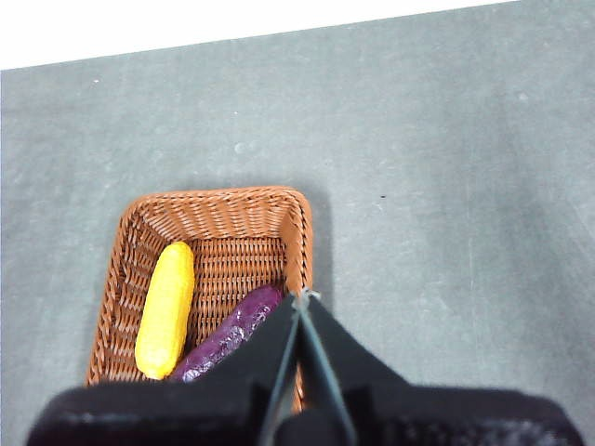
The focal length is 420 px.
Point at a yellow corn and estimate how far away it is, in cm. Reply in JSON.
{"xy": [162, 332], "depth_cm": 37.7}
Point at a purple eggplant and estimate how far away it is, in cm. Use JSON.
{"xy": [236, 329], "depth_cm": 37.2}
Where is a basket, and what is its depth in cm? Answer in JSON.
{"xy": [248, 236], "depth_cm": 45.5}
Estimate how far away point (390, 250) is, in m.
0.45
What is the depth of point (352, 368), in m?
0.08
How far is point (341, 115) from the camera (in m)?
0.53
